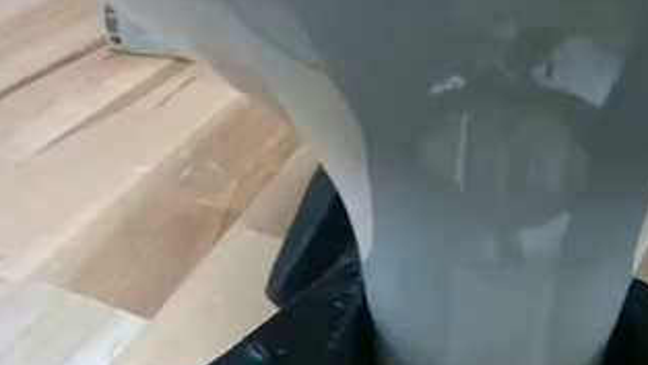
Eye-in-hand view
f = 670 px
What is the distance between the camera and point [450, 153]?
About 6.0 centimetres.

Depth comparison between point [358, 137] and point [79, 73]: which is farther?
Point [79, 73].

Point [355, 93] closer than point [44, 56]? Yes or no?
Yes.

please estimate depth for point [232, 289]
About 20.6 centimetres.

